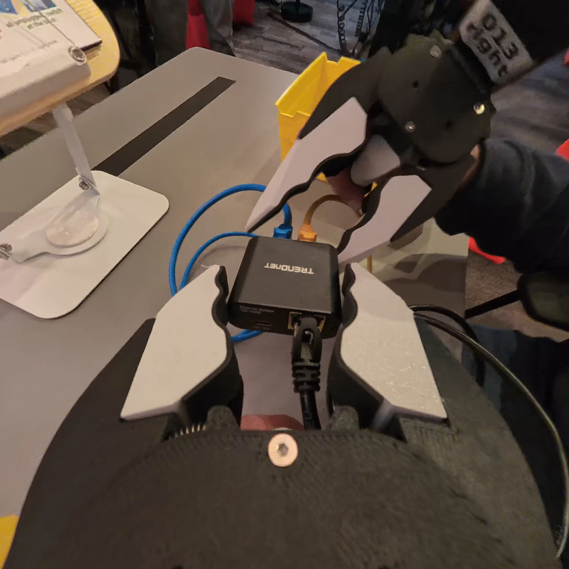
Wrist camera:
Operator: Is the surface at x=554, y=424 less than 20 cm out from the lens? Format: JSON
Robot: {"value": false}
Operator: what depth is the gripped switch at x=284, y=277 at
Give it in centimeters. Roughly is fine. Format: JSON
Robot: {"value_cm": 12}
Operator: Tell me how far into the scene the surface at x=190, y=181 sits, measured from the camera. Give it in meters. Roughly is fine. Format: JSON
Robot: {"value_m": 0.41}
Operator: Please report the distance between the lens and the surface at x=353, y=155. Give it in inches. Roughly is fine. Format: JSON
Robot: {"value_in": 6}
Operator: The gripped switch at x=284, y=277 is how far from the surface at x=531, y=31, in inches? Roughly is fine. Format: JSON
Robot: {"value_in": 6}
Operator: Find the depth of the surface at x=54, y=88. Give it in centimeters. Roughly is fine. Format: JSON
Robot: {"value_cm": 22}
